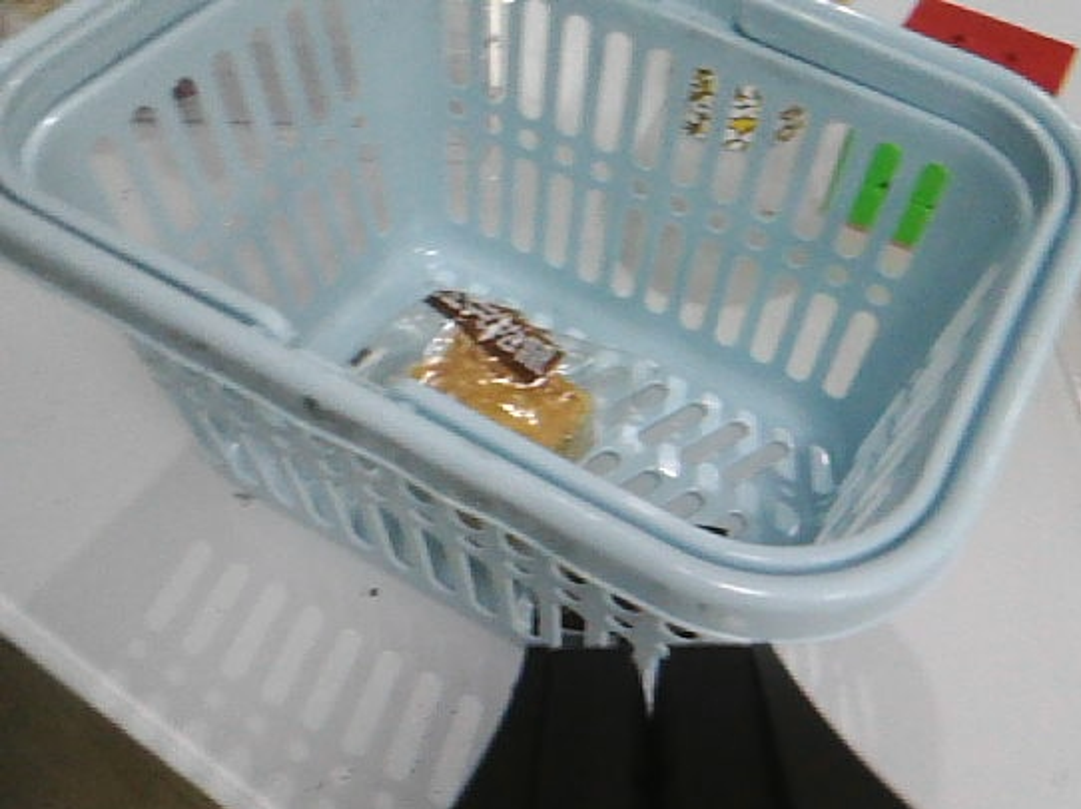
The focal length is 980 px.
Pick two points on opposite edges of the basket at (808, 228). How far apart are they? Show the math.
True size ≈ 25.1 cm
Opposite edges: (122, 322), (1056, 322)
Size in the image = 1056 - 122 = 934 px
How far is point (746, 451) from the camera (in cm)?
45.7
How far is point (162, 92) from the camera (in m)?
0.336
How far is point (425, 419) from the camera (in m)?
0.238
